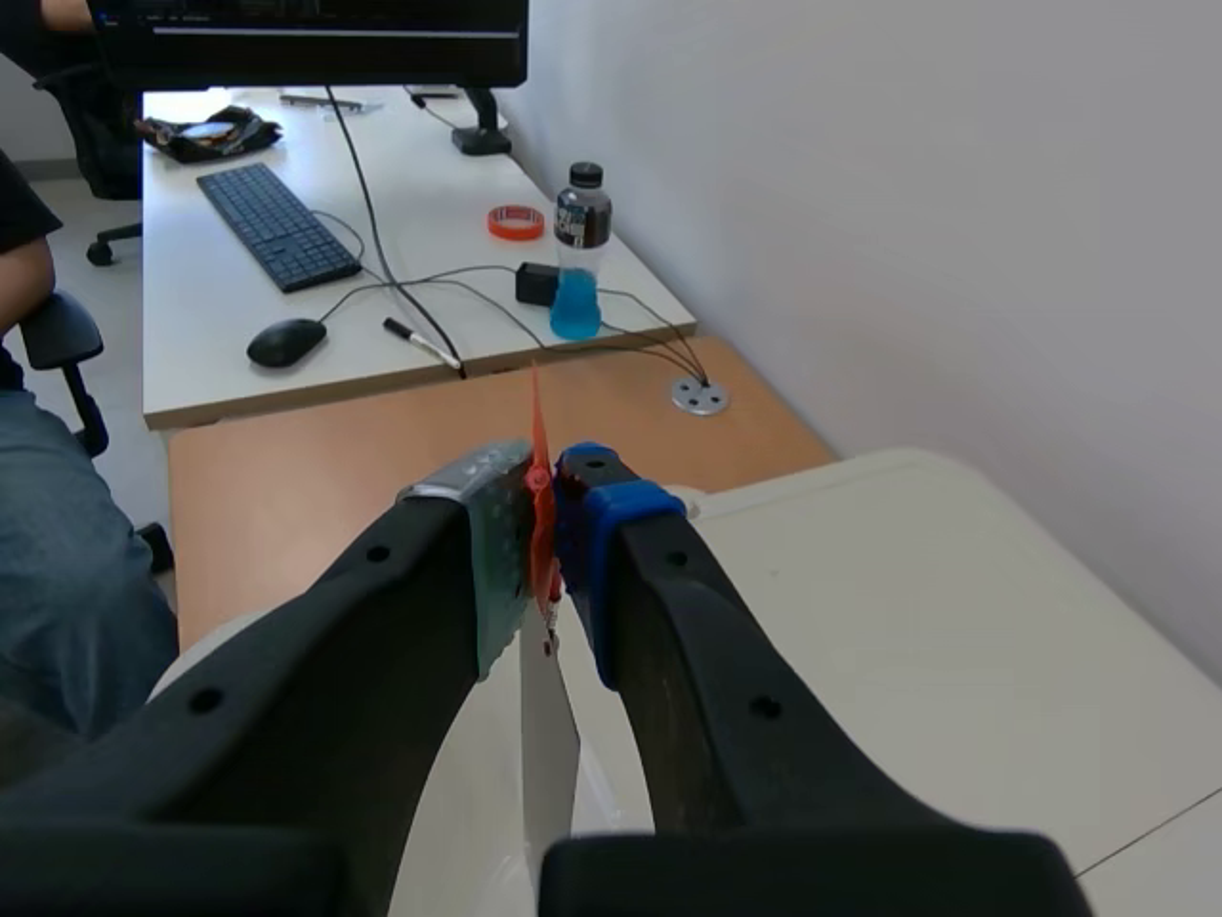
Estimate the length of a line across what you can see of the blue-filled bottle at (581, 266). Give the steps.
Real size ~ 23.0 cm
Edges: (577, 339), (587, 164)
Size in pixels = sqrt((587 - 577)**2 + (339 - 164)**2) = 175 px
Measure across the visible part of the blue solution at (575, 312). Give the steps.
Real size ~ 9.1 cm
Edges: (575, 270), (575, 339)
Size in pixels = 339 - 270 = 69 px
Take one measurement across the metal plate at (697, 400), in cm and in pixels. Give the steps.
Real size ~ 7.5 cm
Edges: (672, 389), (729, 405)
Size in pixels = sqrt((729 - 672)**2 + (405 - 389)**2) = 59 px
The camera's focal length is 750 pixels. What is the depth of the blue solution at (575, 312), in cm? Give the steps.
Distance from the camera = focal length * real size / size in pixels = 750 * 9.1 / 69 = 98.9 cm
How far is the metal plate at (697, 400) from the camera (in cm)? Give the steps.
Distance from the camera = focal length * real size / size in pixels = 750 * 7.5 / 59 = 95.3 cm
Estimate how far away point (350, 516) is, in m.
0.760
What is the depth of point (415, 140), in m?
1.480
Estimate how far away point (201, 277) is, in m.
1.024
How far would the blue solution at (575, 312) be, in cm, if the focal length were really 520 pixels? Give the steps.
Distance from the camera = focal length * real size / size in pixels = 520 * 9.1 / 69 = 68.6 cm
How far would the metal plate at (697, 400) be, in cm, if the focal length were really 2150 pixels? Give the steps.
Distance from the camera = focal length * real size / size in pixels = 2150 * 7.5 / 59 = 273.3 cm
